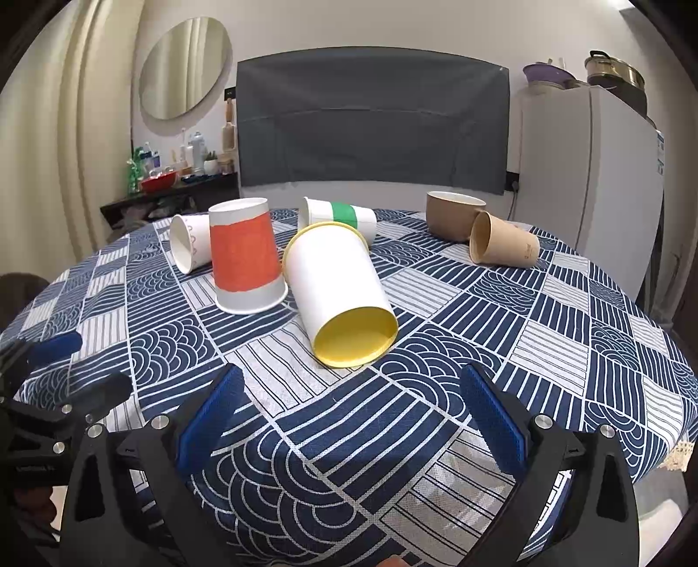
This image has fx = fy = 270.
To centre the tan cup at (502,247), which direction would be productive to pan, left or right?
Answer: Right.
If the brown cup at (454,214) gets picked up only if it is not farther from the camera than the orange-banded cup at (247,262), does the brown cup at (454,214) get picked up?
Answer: No.
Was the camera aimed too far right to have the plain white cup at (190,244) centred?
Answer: Yes.
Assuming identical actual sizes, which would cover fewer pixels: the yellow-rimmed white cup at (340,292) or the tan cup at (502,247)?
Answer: The tan cup.
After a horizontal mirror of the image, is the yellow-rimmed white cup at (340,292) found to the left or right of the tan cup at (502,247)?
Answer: Right.
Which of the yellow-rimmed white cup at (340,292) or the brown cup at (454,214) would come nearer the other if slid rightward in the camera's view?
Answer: The yellow-rimmed white cup.
